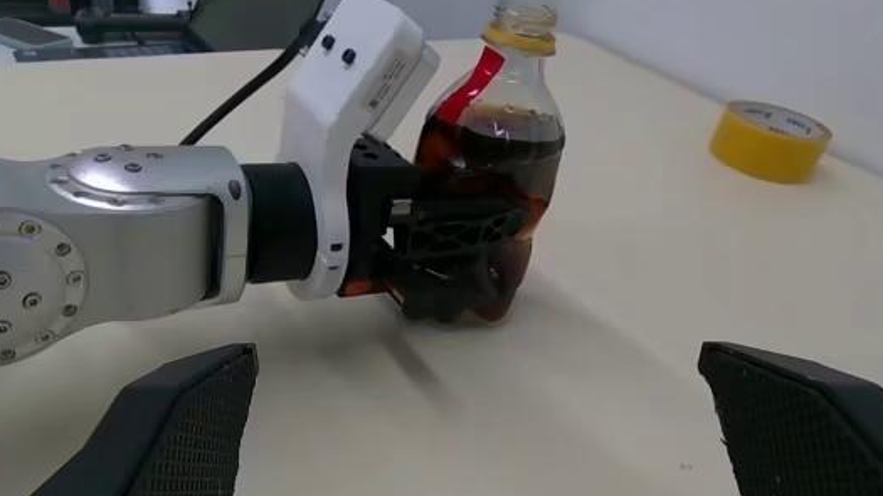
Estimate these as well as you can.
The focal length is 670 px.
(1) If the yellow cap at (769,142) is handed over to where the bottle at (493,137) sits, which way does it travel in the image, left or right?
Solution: left
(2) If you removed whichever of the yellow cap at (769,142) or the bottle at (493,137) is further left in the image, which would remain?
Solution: the yellow cap
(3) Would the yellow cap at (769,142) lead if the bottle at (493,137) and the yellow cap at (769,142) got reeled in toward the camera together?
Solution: no
